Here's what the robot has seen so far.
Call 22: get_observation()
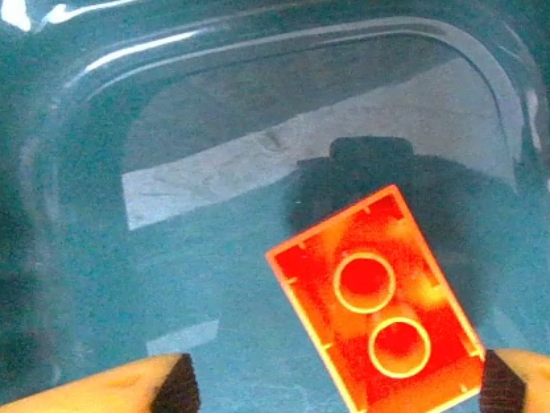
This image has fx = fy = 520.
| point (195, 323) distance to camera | 139 millimeters |
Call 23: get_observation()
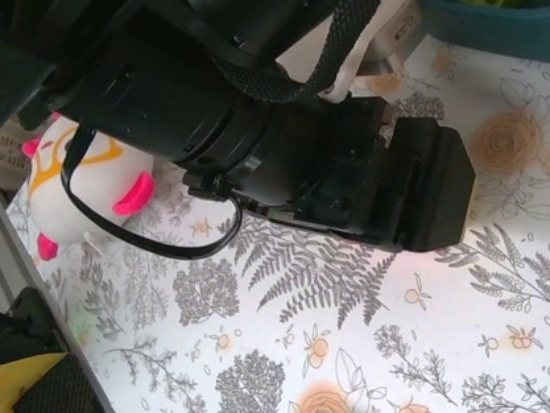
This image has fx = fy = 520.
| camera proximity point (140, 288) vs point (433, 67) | Point (433, 67) |
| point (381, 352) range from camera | 293 millimeters |
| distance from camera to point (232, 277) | 385 millimeters |
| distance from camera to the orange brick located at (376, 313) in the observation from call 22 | 115 millimeters |
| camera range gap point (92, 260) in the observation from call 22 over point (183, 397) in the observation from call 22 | 50 millimeters |
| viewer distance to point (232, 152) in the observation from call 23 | 196 millimeters |
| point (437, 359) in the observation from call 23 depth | 272 millimeters |
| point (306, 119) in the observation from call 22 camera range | 131 millimeters |
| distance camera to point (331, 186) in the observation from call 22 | 131 millimeters |
